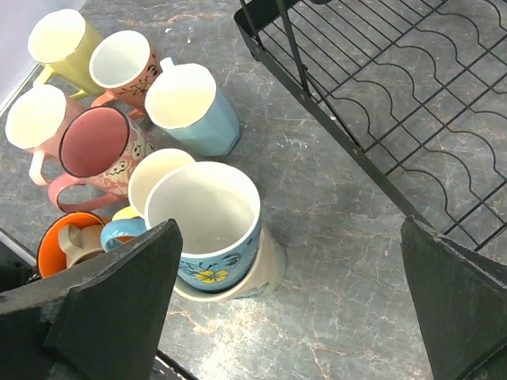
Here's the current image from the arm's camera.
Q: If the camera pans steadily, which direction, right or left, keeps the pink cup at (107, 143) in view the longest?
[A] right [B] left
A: B
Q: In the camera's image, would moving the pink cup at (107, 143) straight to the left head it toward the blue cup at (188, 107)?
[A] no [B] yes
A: A
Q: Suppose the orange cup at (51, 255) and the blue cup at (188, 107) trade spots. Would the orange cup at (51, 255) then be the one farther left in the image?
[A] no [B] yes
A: A
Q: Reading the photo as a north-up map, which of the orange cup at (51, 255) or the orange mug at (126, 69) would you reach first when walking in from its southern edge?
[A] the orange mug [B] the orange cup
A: B
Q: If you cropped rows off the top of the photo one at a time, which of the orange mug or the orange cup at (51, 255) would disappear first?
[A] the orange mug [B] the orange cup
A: A
